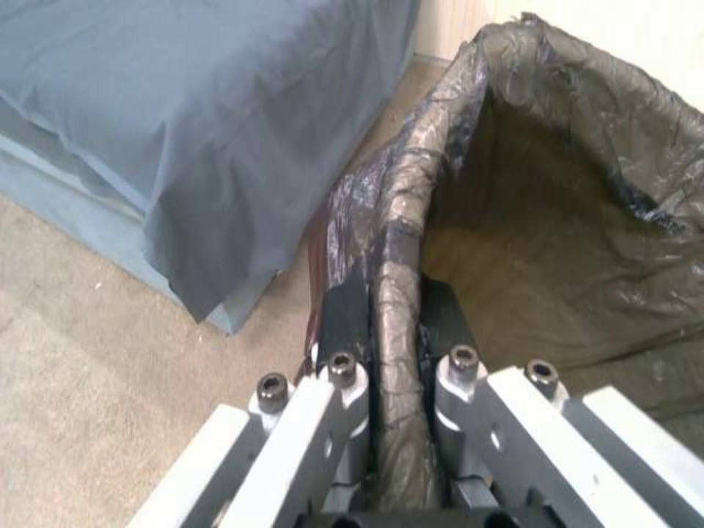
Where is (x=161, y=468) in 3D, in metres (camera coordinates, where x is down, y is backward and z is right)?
(0.189, -0.455, -0.241)

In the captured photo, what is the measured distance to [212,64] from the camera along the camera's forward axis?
0.348m

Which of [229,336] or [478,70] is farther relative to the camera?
[229,336]

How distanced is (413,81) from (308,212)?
542 mm

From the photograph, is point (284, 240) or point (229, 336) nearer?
point (284, 240)

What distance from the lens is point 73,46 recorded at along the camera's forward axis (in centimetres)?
36.9

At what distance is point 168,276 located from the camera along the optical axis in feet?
1.143

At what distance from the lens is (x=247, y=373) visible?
1.717 ft

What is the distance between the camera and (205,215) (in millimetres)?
347

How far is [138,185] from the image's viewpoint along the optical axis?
1.121 feet

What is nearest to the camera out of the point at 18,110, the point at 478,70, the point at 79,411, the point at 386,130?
the point at 478,70

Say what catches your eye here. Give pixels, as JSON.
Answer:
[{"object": "trash bin", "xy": [558, 221]}, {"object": "folded dark brown bag liner", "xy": [400, 243]}]

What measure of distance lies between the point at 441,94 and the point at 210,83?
0.261 meters

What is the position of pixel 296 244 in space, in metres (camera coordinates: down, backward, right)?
(-0.025, -0.483, -0.073)

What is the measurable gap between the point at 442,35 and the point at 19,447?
1.008 m

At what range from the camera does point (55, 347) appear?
20.63 inches

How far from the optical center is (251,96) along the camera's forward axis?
0.362m

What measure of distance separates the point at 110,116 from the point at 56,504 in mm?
351
